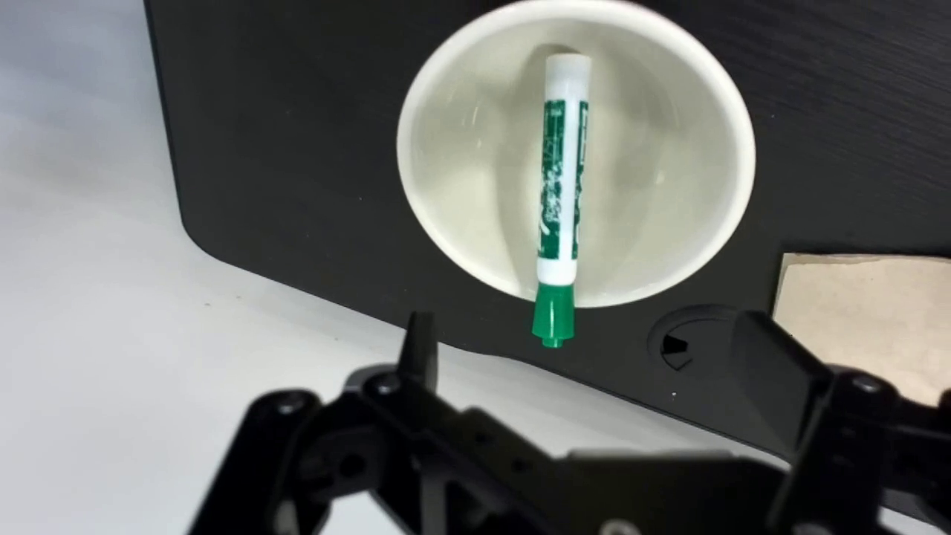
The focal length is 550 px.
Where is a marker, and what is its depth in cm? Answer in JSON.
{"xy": [566, 65], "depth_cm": 19.8}
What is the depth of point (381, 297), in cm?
35.4
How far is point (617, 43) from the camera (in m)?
0.196
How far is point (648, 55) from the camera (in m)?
0.188
